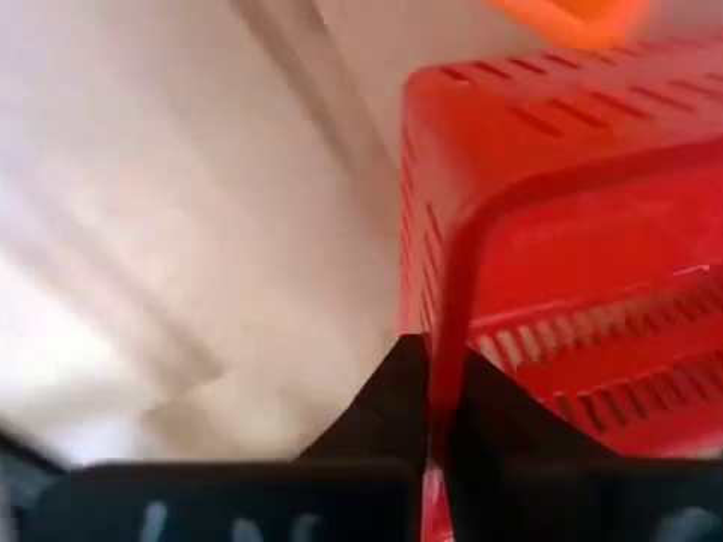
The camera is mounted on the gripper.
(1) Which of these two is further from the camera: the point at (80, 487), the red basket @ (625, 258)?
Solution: red basket @ (625, 258)
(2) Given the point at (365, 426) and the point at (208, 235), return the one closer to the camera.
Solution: point at (365, 426)
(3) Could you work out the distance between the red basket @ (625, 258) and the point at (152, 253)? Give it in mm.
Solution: 167
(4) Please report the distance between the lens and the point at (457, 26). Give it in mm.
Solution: 135
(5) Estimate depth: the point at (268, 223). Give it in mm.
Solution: 164
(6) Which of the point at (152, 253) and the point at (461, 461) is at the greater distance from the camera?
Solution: point at (152, 253)
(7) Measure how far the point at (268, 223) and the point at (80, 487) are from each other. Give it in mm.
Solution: 133
